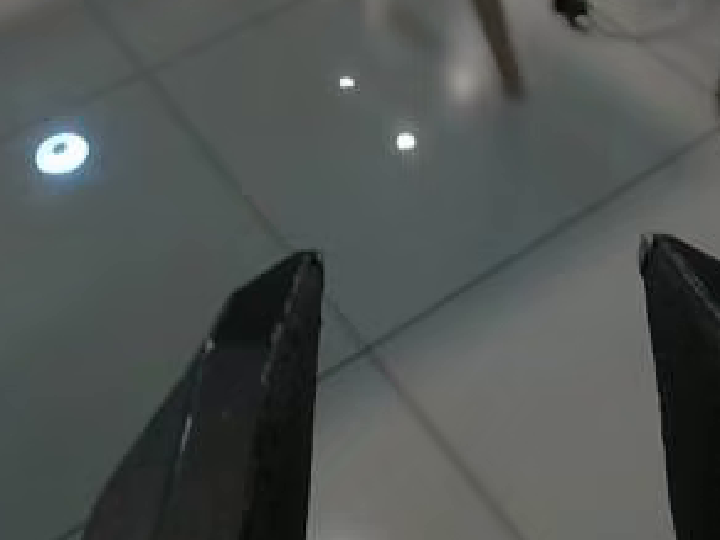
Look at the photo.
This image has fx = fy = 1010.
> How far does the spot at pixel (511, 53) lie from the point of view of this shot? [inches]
44.3 inches
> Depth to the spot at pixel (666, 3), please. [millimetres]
1246 millimetres
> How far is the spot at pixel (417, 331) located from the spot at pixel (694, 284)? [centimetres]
89.4 centimetres
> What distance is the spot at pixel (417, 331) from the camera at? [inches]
38.9 inches
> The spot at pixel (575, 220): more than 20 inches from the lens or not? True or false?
true
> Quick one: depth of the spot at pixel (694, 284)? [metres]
0.095 metres
